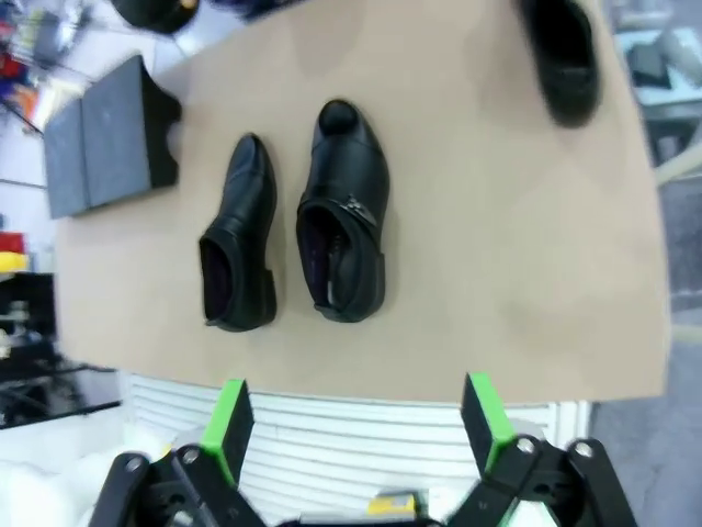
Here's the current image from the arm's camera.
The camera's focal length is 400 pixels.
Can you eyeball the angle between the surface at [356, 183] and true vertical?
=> 35 deg
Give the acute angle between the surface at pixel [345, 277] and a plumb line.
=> 52 deg
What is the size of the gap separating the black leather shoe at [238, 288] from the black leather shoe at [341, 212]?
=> 8.0 centimetres
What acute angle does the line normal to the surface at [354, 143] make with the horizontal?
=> 56 deg
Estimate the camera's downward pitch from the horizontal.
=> 66 deg
